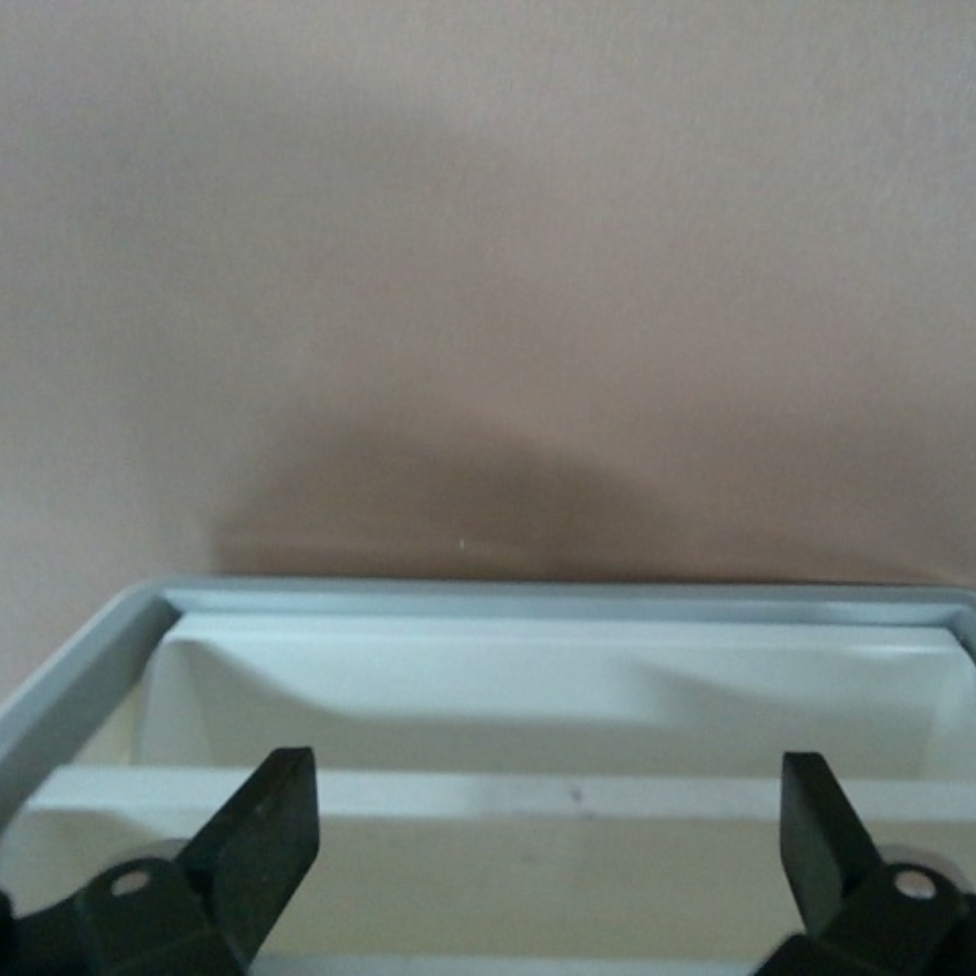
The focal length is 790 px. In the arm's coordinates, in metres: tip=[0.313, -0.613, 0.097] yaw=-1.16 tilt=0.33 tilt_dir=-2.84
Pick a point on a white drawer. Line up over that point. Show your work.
White drawer: at (556, 702)
Where the gripper would land: (579, 556)
Gap right in the image ≈ -0.008 m
Gap up in the image ≈ -0.042 m
Image right, in the arm's axes = (cos(yaw), sin(yaw)) = (cos(-1.16), sin(-1.16)) = (0.399, -0.917)
Image up, in the arm's axes = (-sin(yaw), cos(yaw)) = (0.917, 0.399)
Move = gap right * image right + gap up * image up = -0.008 * (0.399, -0.917) + (-0.042) * (0.917, 0.399) = (-0.042, -0.009) m
Target = tip + move = (0.313, -0.613) + (-0.042, -0.009) = (0.271, -0.622) m
Length of the move = sqrt((-0.042)^2 + (-0.009)^2) = 0.043 m
Lined up already (within 0.02 m)? 0.043 >= 0.02, so no
